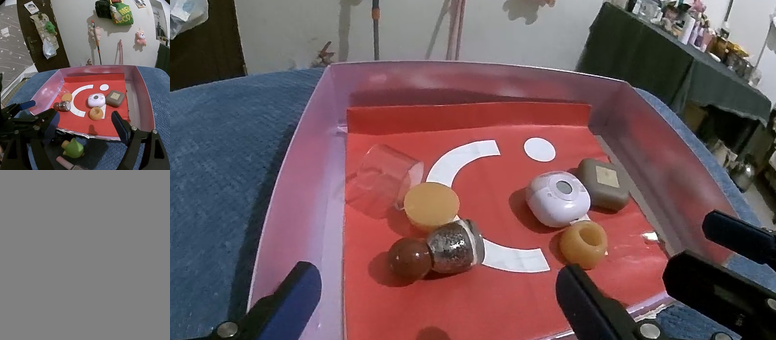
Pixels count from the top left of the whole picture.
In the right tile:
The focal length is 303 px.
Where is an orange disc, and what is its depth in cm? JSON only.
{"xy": [430, 202], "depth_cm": 20.5}
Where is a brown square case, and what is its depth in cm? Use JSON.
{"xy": [602, 182], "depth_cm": 22.9}
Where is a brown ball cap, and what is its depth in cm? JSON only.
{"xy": [409, 259], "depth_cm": 16.8}
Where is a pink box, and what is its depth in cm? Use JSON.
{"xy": [291, 182], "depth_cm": 15.2}
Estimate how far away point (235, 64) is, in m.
1.125
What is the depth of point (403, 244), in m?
0.171
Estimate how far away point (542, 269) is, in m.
0.191
